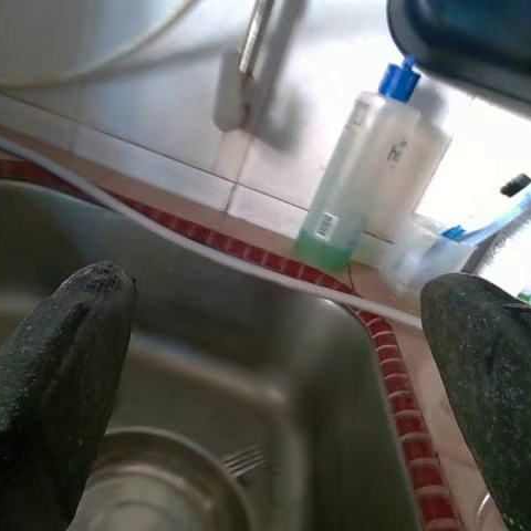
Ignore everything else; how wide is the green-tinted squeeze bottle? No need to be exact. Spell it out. fifty-five millimetres
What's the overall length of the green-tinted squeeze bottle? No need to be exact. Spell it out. two hundred fourteen millimetres
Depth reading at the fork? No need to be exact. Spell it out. four hundred seven millimetres
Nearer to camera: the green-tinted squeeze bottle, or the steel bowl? the steel bowl
